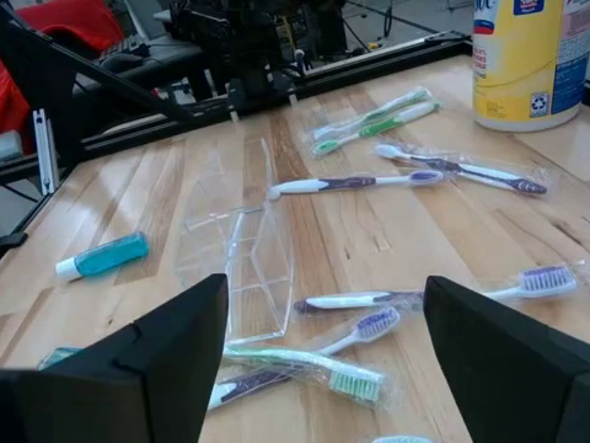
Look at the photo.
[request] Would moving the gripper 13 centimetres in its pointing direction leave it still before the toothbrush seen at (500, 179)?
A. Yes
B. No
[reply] A
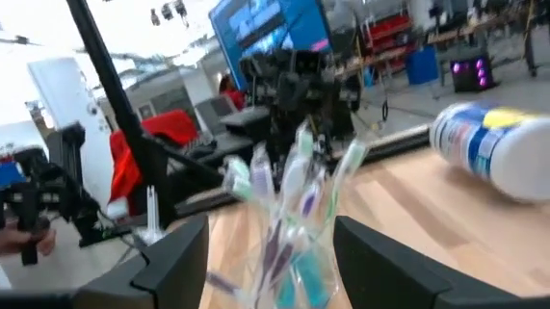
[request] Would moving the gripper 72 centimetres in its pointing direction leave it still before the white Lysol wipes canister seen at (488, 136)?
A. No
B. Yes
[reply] A
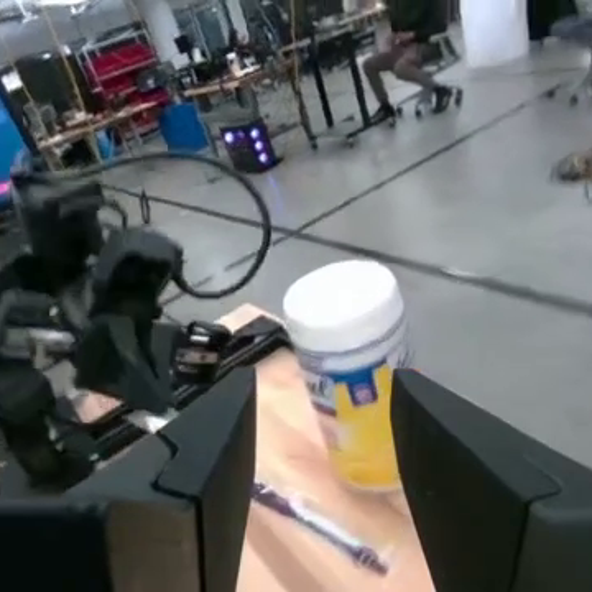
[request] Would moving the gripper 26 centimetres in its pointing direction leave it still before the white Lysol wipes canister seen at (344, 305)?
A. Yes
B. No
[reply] A
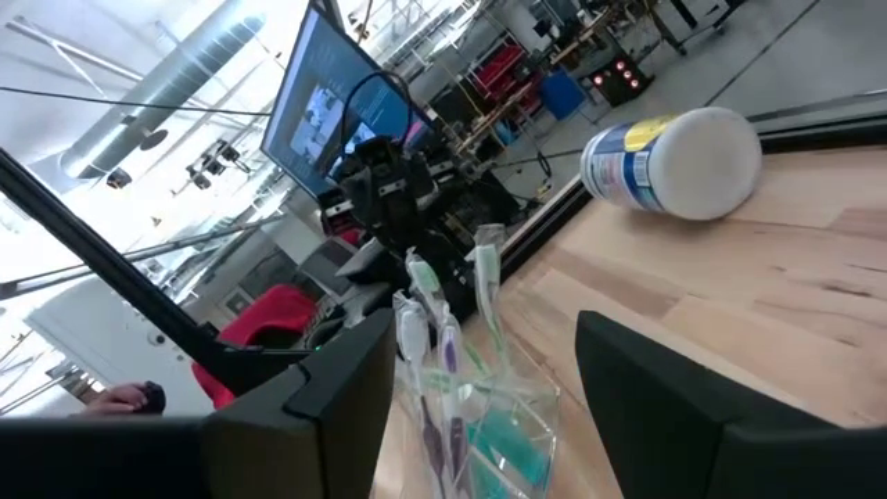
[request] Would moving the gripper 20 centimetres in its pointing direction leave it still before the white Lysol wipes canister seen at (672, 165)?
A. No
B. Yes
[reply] B
